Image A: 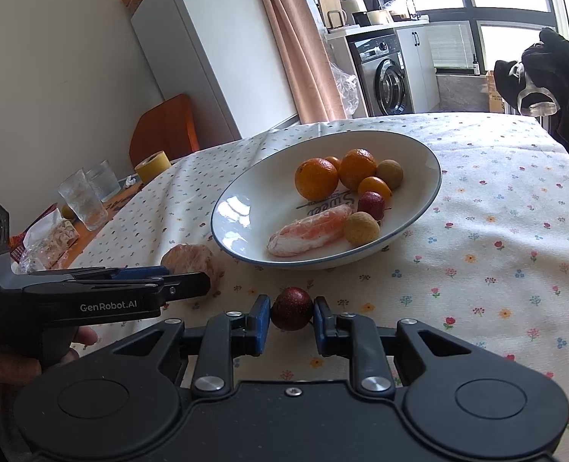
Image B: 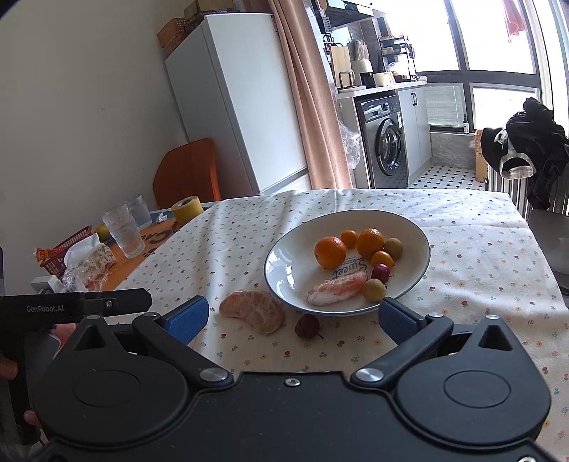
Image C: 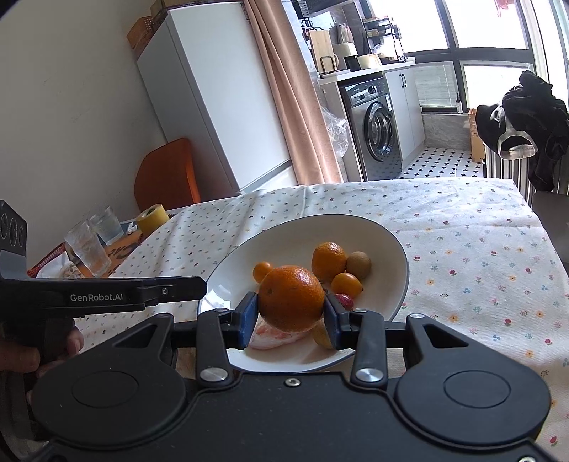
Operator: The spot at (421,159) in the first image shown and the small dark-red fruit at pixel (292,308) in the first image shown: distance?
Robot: About 18.1 cm
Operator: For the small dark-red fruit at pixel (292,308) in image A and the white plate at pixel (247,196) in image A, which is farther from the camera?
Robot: The white plate
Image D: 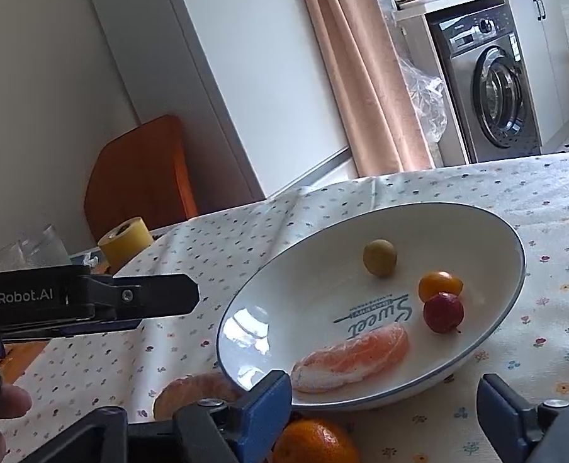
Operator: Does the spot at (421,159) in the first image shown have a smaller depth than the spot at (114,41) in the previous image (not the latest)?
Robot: Yep
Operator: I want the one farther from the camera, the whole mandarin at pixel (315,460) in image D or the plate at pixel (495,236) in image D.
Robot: The plate
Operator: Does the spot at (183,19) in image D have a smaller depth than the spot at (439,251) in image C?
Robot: Nope
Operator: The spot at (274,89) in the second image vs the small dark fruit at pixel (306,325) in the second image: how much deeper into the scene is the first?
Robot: About 84.5 cm
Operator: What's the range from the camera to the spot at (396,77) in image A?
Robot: About 161.6 cm
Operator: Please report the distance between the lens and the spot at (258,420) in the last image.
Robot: About 10.4 cm
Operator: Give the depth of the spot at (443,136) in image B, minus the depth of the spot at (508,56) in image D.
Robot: 50.5 cm
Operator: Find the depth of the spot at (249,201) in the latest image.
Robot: About 122.7 cm
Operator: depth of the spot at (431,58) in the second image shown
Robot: About 197.1 cm
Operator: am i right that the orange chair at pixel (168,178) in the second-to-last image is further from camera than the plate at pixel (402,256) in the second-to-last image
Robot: Yep
